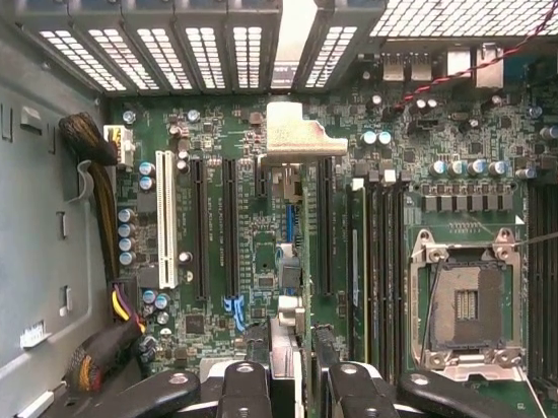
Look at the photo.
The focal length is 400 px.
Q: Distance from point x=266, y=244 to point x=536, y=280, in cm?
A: 18.4 centimeters
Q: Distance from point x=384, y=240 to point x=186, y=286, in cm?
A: 13.3 centimeters
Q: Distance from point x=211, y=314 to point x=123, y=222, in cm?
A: 8.2 centimeters
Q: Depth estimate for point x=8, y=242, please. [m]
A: 0.154 meters
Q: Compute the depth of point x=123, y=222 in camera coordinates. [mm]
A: 253 millimeters
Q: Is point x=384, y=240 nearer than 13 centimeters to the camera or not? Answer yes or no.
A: No
